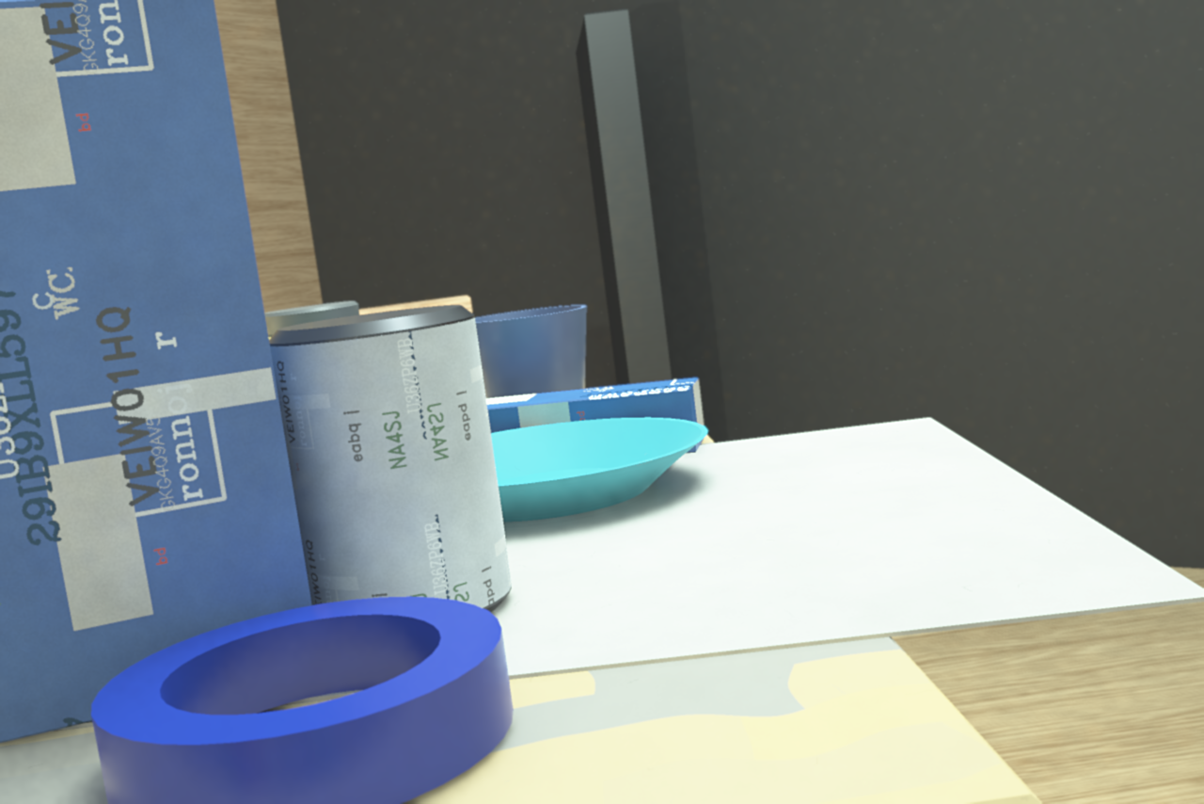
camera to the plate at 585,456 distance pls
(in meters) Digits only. 0.686
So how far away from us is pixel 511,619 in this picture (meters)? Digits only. 0.435
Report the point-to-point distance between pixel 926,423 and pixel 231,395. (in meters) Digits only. 0.436
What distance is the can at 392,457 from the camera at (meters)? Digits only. 0.416
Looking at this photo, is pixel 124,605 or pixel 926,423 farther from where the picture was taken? pixel 926,423
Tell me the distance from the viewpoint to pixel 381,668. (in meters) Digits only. 0.379
